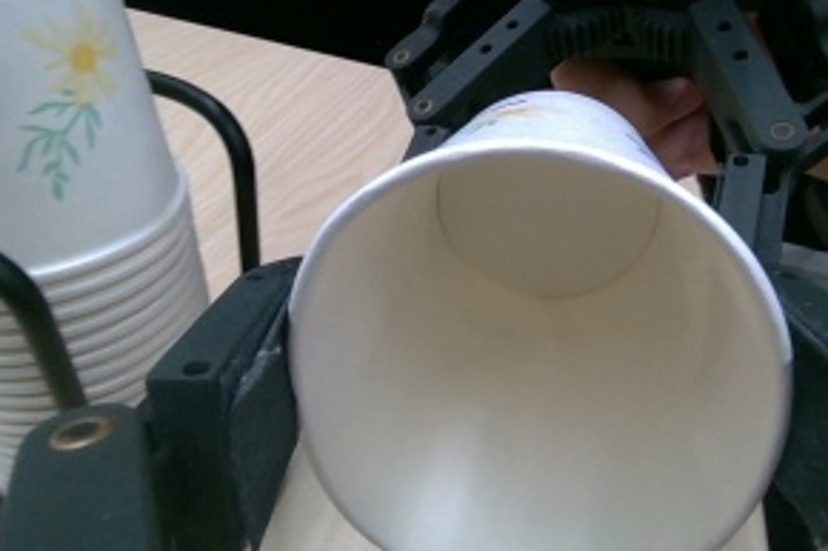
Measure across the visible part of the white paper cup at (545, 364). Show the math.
True size ≈ 6.2 cm
Endpoints: (336, 505), (737, 237)
Size in the image = √((737 - 336)² + (505 - 237)²) = 482 px
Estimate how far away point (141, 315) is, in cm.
15.7
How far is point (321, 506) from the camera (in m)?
0.218
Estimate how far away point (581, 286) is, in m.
0.153
